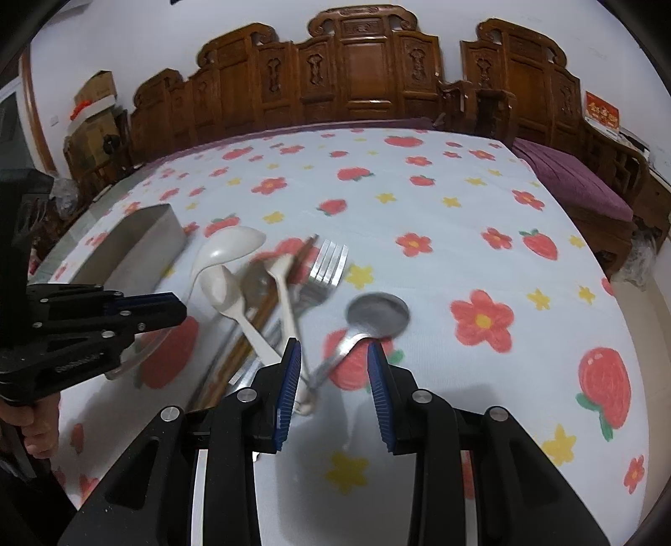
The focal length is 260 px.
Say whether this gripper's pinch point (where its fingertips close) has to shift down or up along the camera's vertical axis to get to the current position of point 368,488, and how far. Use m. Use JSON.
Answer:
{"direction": "down", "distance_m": 0.076}

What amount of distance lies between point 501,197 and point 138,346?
462 mm

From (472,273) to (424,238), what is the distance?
60 millimetres

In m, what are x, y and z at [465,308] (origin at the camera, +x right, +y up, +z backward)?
(0.102, -0.019, -0.181)

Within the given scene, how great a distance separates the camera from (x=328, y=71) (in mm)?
923

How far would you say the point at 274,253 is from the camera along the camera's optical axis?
0.822 feet

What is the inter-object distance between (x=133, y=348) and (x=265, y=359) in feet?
0.49

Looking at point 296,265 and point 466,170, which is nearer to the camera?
point 296,265

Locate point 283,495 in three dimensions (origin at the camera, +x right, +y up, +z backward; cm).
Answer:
(-2.9, -12.1, -10.9)

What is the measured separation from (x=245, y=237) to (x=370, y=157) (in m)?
0.31

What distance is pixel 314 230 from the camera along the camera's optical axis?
268 mm

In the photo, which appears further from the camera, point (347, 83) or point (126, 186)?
point (347, 83)

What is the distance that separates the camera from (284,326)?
0.590 feet

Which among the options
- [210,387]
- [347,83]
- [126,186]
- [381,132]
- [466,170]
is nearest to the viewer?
[210,387]

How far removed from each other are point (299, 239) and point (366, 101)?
1.08 m

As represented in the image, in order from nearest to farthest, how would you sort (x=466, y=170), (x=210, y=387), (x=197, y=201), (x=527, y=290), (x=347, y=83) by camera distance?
(x=210, y=387)
(x=527, y=290)
(x=466, y=170)
(x=197, y=201)
(x=347, y=83)

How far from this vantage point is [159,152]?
133.5 centimetres

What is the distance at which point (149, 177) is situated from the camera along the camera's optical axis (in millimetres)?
604

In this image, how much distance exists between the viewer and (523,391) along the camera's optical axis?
0.422 feet

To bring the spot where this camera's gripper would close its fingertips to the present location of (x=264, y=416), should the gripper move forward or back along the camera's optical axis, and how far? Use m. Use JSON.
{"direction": "back", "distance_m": 0.058}

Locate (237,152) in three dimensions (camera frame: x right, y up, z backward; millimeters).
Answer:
(-232, 315, -536)

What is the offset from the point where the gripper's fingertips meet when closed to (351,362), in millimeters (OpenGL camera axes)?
(10, -16, -36)

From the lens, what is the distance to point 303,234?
0.27m

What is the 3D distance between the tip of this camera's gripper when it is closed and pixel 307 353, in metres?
0.05

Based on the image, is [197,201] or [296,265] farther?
[197,201]

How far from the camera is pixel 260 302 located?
20.4 centimetres

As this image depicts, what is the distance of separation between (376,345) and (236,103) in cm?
150.8
